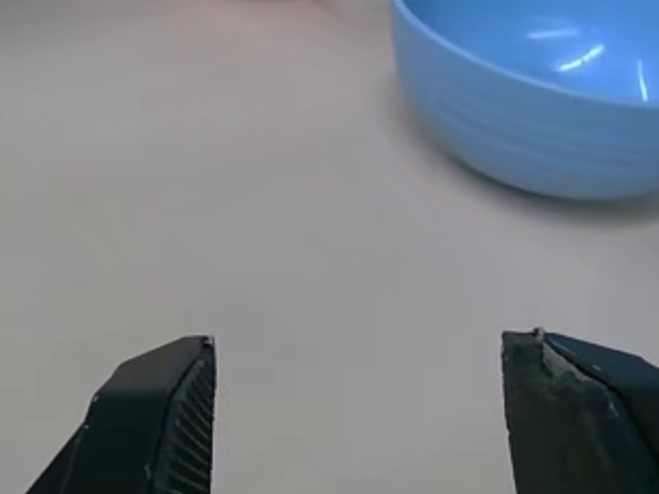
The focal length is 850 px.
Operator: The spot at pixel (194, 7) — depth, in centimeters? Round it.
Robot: I'd estimate 38 centimeters.
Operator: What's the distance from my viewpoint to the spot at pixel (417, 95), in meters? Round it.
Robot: 0.28 meters or so.
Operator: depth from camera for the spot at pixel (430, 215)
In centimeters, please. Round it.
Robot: About 28 centimeters from the camera.
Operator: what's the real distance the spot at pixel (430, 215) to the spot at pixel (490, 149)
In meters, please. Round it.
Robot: Roughly 0.03 meters in a straight line.
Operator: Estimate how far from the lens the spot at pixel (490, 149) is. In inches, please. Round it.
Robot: Roughly 11 inches.
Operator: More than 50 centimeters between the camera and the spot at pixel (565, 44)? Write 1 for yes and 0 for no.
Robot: 0
